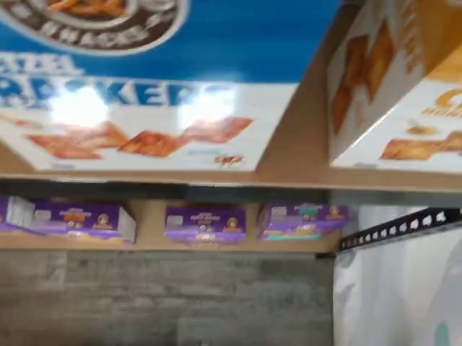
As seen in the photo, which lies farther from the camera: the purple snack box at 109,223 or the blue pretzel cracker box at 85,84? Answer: purple snack box
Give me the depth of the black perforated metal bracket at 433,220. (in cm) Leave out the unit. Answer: 55.9
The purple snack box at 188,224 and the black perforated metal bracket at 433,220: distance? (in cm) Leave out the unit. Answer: 37.5
